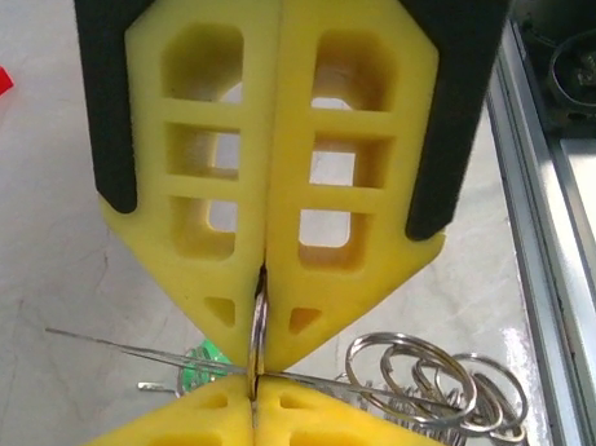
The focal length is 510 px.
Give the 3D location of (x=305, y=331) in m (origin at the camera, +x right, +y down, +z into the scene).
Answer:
(0.001, 0.017, 0.081)

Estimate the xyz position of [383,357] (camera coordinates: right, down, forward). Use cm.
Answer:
(4.1, 6.5, 25.0)

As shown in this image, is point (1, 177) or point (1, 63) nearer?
point (1, 177)

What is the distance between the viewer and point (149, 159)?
0.069 meters

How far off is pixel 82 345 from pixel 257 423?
0.752 ft

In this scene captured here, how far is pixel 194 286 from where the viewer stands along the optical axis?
7.8cm

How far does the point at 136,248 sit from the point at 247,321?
2.1cm

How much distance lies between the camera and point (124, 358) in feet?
0.864

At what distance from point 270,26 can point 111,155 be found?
28 mm

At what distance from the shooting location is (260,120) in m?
0.066

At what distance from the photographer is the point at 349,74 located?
73 millimetres

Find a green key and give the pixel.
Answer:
(212, 356)

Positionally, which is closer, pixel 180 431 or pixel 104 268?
pixel 180 431

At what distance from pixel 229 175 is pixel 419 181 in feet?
0.087

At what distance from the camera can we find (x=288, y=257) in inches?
2.97

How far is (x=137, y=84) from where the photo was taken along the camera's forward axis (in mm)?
64

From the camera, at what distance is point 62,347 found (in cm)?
26.9

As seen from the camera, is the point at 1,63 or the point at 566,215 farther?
the point at 1,63

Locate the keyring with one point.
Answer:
(257, 335)
